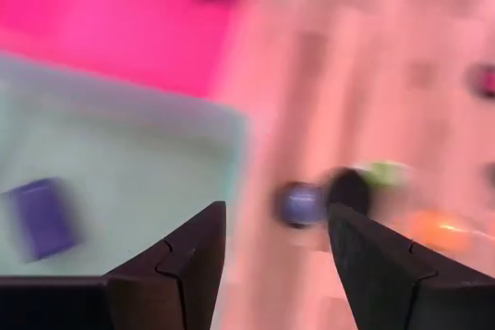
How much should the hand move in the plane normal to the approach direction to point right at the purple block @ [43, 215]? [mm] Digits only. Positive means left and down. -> (182, 65)
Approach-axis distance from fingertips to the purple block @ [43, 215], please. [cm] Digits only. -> 12
